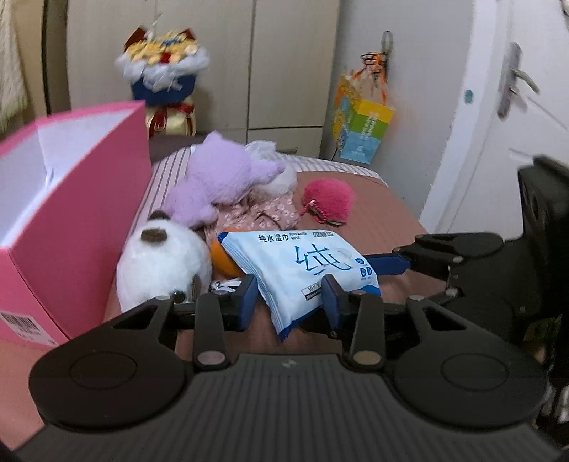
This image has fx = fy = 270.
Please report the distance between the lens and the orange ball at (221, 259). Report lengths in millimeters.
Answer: Approximately 201mm
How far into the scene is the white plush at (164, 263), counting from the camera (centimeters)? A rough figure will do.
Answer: Approximately 14cm
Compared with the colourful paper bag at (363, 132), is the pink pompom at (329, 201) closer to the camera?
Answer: Yes
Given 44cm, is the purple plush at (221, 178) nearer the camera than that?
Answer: Yes
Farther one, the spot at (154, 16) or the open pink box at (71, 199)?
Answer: The spot at (154, 16)
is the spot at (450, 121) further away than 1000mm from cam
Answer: No
